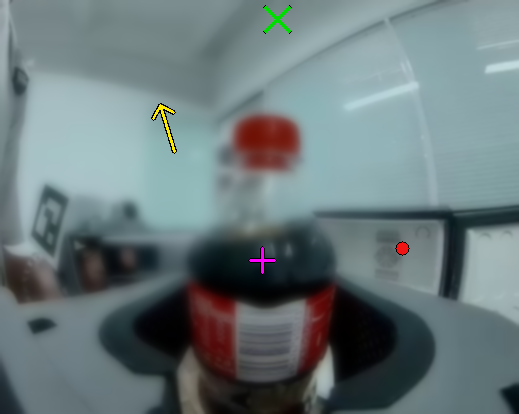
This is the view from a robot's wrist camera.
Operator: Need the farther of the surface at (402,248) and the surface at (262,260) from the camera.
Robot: the surface at (402,248)
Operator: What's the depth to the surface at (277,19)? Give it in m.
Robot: 1.27 meters
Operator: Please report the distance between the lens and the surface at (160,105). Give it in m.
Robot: 1.72 meters
